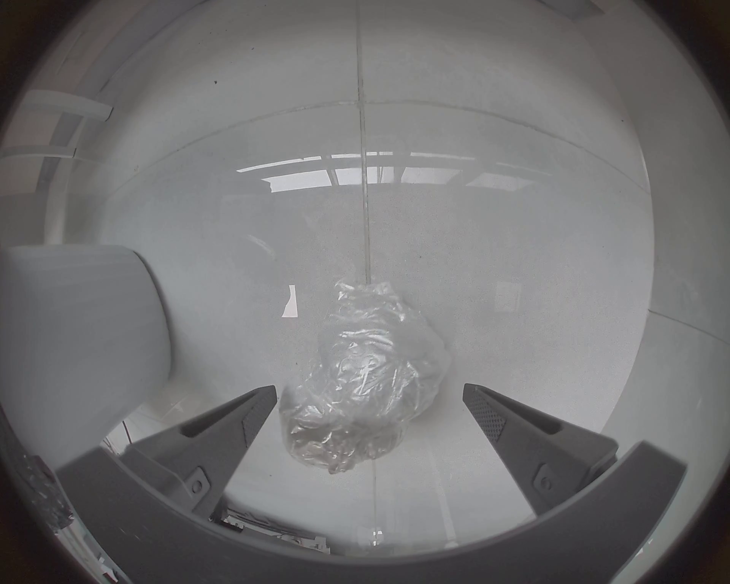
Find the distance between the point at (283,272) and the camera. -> It's roughly 13.9 centimetres from the lens.
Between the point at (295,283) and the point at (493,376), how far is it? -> Estimated: 18.6 centimetres.
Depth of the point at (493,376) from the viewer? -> Approximately 15.0 centimetres.
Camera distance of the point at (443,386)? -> It's 15.2 centimetres away.
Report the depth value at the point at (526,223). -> I'd estimate 12.6 centimetres.
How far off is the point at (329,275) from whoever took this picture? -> Roughly 13.9 centimetres.
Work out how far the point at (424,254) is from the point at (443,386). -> Around 11.1 centimetres.
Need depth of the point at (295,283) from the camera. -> Around 14.0 centimetres.
